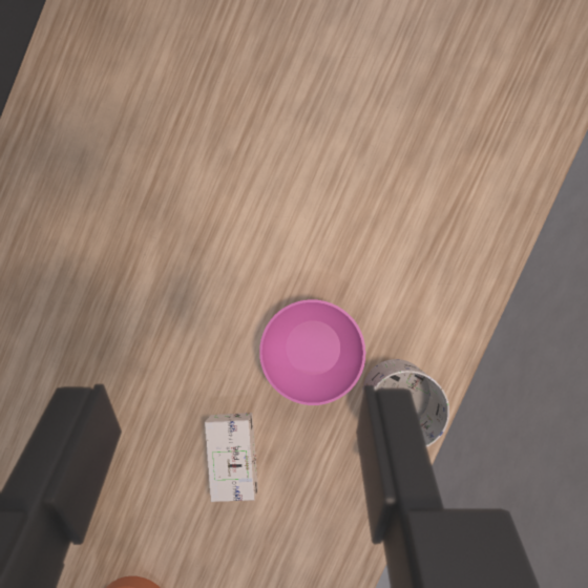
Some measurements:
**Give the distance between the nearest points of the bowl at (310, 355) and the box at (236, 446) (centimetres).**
4.5

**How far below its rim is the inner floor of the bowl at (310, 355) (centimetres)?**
3.2

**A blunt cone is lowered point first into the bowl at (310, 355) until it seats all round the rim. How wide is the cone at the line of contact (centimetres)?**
10.1

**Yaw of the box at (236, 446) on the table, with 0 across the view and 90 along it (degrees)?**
86

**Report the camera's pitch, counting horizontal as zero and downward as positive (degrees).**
86

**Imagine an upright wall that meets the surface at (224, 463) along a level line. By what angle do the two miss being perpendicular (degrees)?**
0

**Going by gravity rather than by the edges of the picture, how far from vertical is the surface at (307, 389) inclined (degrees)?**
39

